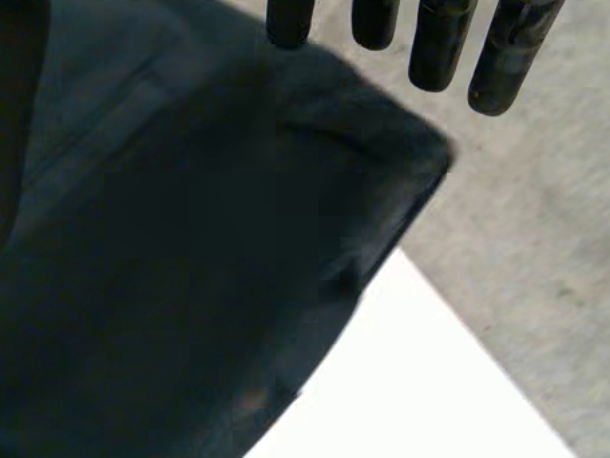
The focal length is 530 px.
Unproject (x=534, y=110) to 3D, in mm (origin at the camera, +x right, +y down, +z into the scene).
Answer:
(235, -122, 557)

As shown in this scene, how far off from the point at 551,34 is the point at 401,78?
15.2 centimetres

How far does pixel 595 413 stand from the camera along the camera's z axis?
58.2 centimetres

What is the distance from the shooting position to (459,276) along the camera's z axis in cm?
61.4

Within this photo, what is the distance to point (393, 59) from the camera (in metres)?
0.601

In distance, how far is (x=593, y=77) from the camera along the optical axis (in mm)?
533

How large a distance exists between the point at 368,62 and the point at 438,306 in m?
0.285

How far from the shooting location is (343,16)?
616mm

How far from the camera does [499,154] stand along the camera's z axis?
0.576 m

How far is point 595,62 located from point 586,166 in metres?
0.101

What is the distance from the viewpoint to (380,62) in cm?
60.7

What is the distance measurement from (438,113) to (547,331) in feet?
0.874

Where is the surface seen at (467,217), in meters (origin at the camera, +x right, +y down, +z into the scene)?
(0.180, -0.013, 0.600)

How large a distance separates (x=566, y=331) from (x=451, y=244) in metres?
0.150

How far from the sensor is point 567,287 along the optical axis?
1.879ft

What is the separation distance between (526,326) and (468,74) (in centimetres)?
28.2

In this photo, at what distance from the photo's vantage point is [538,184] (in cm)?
56.7

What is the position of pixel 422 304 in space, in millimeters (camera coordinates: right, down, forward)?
(118, 76, 541)
